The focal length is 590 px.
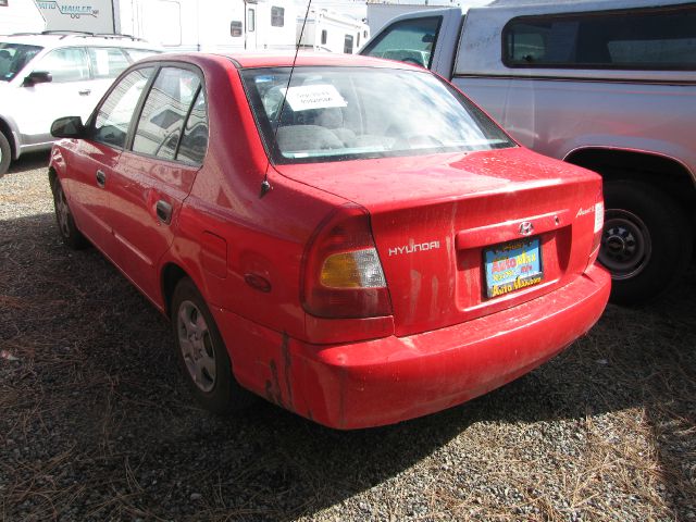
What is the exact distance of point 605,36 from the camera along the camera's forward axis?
409 cm

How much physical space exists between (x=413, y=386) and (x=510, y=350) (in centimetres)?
44

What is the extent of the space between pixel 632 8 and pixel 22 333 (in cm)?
434

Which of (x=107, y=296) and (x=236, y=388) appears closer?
(x=236, y=388)

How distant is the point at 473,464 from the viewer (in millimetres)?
2494

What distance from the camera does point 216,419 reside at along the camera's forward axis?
8.93ft

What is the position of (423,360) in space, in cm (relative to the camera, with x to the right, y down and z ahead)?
(26, 34, 201)

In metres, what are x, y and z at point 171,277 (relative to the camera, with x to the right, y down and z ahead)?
(-0.86, 0.08, 2.90)

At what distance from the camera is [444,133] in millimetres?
2834

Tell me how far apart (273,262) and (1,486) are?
1.40m

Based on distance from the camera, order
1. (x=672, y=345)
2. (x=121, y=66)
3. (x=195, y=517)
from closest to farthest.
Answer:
1. (x=195, y=517)
2. (x=672, y=345)
3. (x=121, y=66)

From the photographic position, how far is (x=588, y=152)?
4090mm

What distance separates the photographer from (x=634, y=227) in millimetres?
3928

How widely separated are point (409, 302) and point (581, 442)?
124 centimetres

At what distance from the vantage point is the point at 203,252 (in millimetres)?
2402

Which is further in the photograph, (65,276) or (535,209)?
(65,276)

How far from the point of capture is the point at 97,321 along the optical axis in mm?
3619

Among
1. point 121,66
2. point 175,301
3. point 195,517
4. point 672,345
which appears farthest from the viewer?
point 121,66

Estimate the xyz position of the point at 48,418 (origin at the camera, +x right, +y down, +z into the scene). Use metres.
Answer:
(-1.37, 0.72, 2.71)

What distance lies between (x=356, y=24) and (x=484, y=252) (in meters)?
20.5

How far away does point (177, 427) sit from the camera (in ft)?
8.71

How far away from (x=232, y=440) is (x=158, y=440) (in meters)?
0.32
